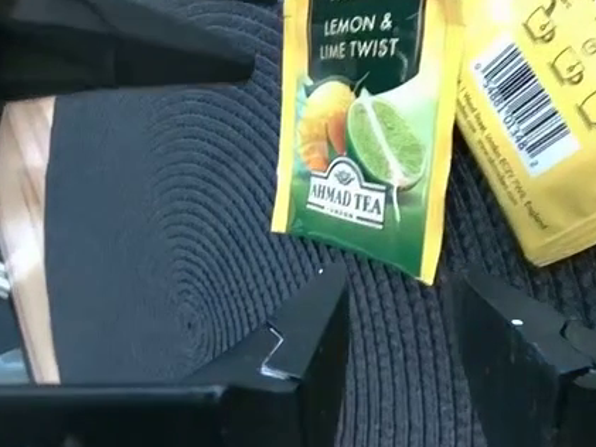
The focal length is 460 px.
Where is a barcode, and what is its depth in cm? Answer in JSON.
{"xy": [545, 142], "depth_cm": 9.4}
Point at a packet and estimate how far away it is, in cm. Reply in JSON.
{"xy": [373, 30], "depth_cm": 12.1}
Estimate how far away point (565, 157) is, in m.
0.092
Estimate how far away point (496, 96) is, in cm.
10.1
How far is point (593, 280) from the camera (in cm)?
9.6
